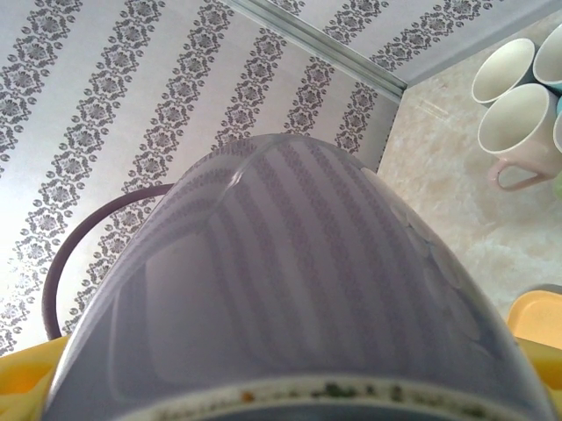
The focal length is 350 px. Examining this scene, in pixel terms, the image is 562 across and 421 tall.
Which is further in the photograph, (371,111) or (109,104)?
(371,111)

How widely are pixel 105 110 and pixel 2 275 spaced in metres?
0.373

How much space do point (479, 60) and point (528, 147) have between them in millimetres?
351

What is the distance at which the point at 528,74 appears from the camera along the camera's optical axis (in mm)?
382

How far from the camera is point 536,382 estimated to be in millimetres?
63

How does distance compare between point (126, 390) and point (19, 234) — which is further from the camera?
point (19, 234)

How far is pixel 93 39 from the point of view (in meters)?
0.685

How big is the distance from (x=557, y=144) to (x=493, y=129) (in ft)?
0.342

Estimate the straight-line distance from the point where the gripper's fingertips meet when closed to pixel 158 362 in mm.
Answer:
45

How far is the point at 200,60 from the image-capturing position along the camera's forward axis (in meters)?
0.752

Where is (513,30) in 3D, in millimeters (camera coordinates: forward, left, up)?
(588, -399, 317)

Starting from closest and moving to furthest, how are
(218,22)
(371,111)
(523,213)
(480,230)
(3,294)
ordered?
(523,213) → (480,230) → (3,294) → (218,22) → (371,111)

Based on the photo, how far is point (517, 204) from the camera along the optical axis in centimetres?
44.6

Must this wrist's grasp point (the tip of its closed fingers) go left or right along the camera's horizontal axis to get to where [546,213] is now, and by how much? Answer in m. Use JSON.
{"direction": "right", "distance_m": 0.316}

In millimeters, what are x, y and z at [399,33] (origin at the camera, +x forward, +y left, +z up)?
(723, -249, 382)

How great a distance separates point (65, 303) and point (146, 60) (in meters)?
0.522

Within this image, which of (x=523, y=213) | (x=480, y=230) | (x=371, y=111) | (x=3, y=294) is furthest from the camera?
(x=371, y=111)

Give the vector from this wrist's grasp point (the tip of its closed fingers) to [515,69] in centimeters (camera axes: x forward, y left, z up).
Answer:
(32.9, -28.8, 21.4)

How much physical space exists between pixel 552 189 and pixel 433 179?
0.217 m

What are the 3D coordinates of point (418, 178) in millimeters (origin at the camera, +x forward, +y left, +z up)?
(660, -263, 69)

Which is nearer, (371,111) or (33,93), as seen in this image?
(33,93)

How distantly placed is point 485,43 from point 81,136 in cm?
80.1

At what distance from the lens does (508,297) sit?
1.348 feet

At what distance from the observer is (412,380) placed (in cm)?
6.4

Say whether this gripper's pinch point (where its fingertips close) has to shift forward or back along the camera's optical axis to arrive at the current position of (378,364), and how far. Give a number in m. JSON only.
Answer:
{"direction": "back", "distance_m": 0.035}

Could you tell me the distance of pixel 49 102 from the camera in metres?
0.664

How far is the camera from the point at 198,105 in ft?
2.468
